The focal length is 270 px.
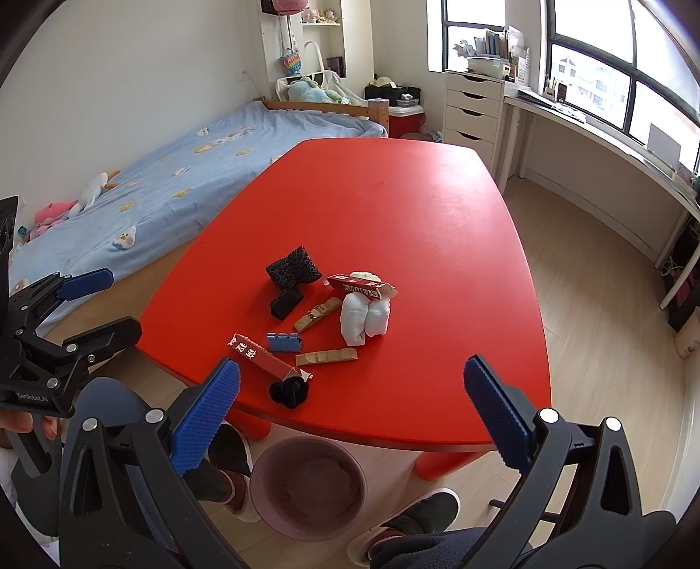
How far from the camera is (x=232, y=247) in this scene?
387 millimetres

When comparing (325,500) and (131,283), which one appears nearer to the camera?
(325,500)

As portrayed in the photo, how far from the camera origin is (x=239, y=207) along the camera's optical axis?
471 millimetres

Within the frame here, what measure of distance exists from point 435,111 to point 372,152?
1732mm

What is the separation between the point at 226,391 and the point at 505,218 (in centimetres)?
46.3

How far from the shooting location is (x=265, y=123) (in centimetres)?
125.3

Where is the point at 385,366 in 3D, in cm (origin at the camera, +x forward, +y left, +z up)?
(24.3, -3.3, -7.7)

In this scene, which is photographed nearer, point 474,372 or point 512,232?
point 474,372

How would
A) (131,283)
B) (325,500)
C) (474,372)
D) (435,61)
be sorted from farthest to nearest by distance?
(435,61), (131,283), (325,500), (474,372)

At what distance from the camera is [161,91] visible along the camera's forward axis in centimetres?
100.4

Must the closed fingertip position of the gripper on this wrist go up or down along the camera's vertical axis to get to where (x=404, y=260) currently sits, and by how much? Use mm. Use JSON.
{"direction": "up", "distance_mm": 66}

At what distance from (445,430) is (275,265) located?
0.800 feet

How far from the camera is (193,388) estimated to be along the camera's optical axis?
0.082 meters

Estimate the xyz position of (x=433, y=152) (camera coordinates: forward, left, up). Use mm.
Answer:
(605, -214, 333)

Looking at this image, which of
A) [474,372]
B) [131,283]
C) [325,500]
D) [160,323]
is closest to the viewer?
[474,372]

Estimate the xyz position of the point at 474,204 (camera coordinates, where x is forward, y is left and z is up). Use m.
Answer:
(0.427, -0.221, 0.141)

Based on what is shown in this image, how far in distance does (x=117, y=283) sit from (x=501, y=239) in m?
0.881

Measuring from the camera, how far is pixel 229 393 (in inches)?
3.83

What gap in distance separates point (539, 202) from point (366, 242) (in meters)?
1.576

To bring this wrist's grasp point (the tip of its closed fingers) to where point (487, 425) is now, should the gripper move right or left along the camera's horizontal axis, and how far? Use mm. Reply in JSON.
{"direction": "right", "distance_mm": 51}

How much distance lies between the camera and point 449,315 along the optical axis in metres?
0.276

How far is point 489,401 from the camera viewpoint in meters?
0.083

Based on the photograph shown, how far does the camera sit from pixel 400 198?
1.465 feet

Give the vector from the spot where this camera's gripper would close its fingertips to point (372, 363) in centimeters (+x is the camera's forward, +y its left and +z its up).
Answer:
(11.7, -2.1, -3.8)

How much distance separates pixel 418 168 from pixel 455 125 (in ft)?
3.496

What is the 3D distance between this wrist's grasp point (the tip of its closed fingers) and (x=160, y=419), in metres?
0.091
